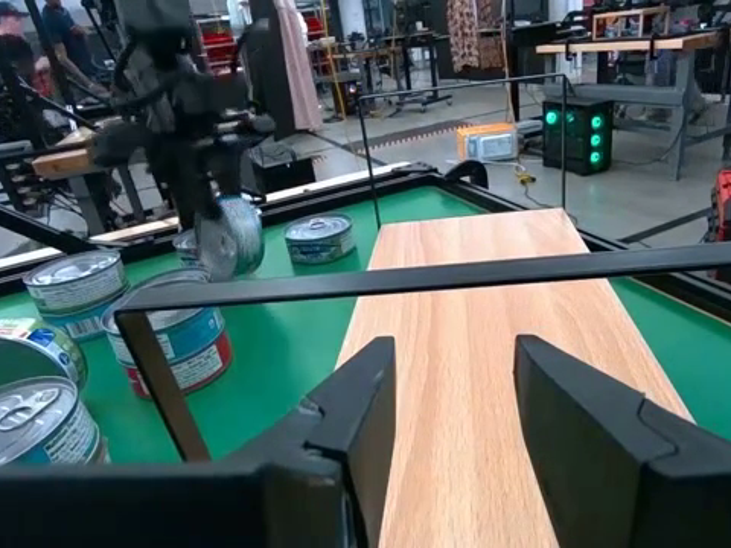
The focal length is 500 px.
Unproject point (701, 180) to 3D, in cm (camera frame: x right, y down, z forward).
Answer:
(232.1, -64.9, 323.2)

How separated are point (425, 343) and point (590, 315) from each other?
11.4 cm

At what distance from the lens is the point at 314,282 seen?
0.13m

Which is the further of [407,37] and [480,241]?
[407,37]

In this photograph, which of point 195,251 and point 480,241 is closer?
point 480,241

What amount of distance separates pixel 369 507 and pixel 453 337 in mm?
265

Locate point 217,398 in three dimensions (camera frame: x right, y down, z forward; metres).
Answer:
(-0.114, 0.096, 0.394)

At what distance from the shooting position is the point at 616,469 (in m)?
0.06

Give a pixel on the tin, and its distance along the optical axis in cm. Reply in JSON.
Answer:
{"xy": [233, 236], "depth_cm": 50.4}

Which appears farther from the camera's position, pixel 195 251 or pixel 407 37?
pixel 407 37

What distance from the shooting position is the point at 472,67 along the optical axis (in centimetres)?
495.5

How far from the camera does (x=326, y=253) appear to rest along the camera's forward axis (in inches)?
23.49

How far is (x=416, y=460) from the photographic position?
242mm

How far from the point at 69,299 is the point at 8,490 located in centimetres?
53.5

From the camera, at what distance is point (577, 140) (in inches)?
141.47

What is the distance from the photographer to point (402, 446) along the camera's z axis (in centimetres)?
25.2

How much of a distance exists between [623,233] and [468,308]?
2752mm

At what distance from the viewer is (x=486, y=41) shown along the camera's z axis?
4.79 meters
